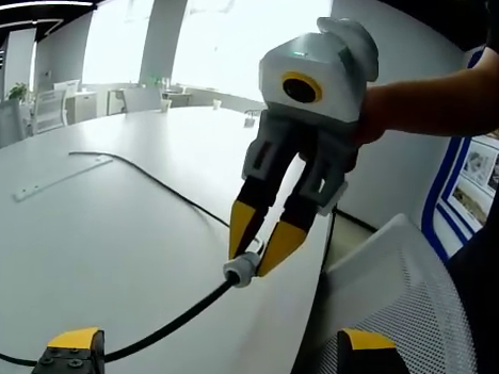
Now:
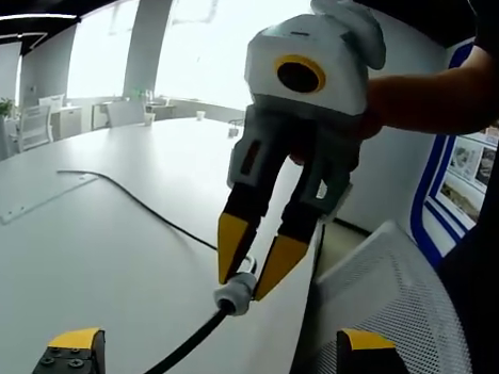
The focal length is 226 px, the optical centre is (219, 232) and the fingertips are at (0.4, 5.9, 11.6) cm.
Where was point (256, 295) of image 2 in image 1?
[258, 272]
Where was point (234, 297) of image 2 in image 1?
[239, 271]
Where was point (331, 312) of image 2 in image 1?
[339, 302]
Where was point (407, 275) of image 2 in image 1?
[416, 269]
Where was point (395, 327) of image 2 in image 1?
[402, 319]
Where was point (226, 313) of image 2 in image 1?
[231, 284]
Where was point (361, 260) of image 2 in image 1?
[371, 253]
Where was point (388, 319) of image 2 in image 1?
[395, 311]
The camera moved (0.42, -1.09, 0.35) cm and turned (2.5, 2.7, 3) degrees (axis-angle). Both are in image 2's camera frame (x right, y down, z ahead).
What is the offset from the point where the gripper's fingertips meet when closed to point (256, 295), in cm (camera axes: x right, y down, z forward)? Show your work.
In image 1: (258, 272)
Lens distortion: too large to triangulate
Depth ≈ 14.3 cm
Right of the camera ≈ 2.4 cm
Down from the camera ≈ 4.2 cm
From the fingertips = (right, down, depth) − fingertips = (2.4, 4.2, 14.3) − (0.4, 5.9, 11.6) = (2.0, -1.7, 2.7) cm
Would the fingertips close on that exact spot? no
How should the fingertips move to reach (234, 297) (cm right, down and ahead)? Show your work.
In image 1: (239, 271)
Lens distortion: too large to triangulate
Depth ≈ 13.1 cm
Right of the camera = (x − centre x) × depth ÷ focal length = (234 − 219) × 13.1 ÷ 226 = 0.9 cm
Down from the camera = (y − centre y) × depth ÷ focal length = (297 − 232) × 13.1 ÷ 226 = 3.8 cm
From the fingertips = (right, down, depth) − fingertips = (0.9, 3.8, 13.1) − (0.4, 5.9, 11.6) = (0.5, -2.1, 1.5) cm
Would the fingertips close on that exact spot? no
